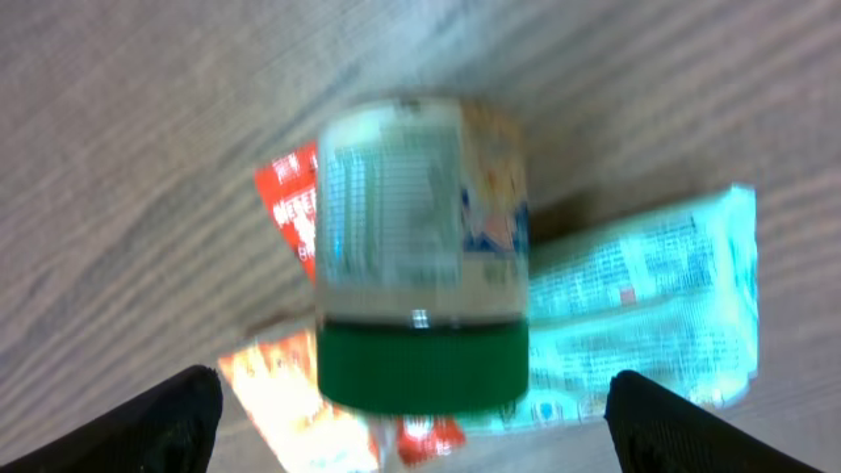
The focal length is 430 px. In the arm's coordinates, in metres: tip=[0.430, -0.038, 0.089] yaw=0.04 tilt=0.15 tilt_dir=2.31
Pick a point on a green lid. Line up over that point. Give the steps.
Green lid: pixel (434, 372)
Spot straight below the gripper: (421, 357)
Error right in the image ≈ 0.003 m
Error up in the image ≈ -0.004 m
Image right, in the arm's axes = (cos(yaw), sin(yaw)) = (cos(0.04), sin(0.04)) = (0.999, 0.040)
Image up, in the arm's axes = (-sin(yaw), cos(yaw)) = (-0.040, 0.999)
Move = error right × image right + error up × image up = 0.003 × (0.999, 0.040) + (-0.004) × (-0.040, 0.999) = (0.003, -0.004) m
New position = tip + move = (0.430, -0.038) + (0.003, -0.004) = (0.433, -0.042) m
Length of the move = √(0.003² + (-0.004)²) = 0.005 m
Lined up before moving (within 0.02 m)? 0.005 < 0.02, so yes
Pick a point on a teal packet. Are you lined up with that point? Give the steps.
Teal packet: pixel (644, 283)
Spot straight below the gripper: (421, 357)
Error right in the image ≈ 0.076 m
Error up in the image ≈ -0.001 m
Image right, in the arm's axes = (cos(yaw), sin(yaw)) = (cos(0.04), sin(0.04)) = (0.999, 0.040)
Image up, in the arm's axes = (-sin(yaw), cos(yaw)) = (-0.040, 0.999)
Move = error right × image right + error up × image up = 0.076 × (0.999, 0.040) + (-0.001) × (-0.040, 0.999) = (0.076, 0.002) m
New position = tip + move = (0.430, -0.038) + (0.076, 0.002) = (0.506, -0.036) m
Length of the move = √(0.076² + 0.002²) = 0.076 m
Lined up (within 0.02 m)? 0.076 ≥ 0.02, so no
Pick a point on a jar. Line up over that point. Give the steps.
Jar: pixel (422, 229)
Spot straight below the gripper: (421, 357)
Error right in the image ≈ -0.001 m
Error up in the image ≈ 0.030 m
Image right, in the arm's axes = (cos(yaw), sin(yaw)) = (cos(0.04), sin(0.04)) = (0.999, 0.040)
Image up, in the arm's axes = (-sin(yaw), cos(yaw)) = (-0.040, 0.999)
Move = error right × image right + error up × image up = -0.001 × (0.999, 0.040) + 0.030 × (-0.040, 0.999) = (-0.002, 0.030) m
New position = tip + move = (0.430, -0.038) + (-0.002, 0.030) = (0.428, -0.008) m
Length of the move = √((-0.002)² + 0.030²) = 0.030 m
Lined up before moving (within 0.02 m)? 0.030 ≥ 0.02, so no
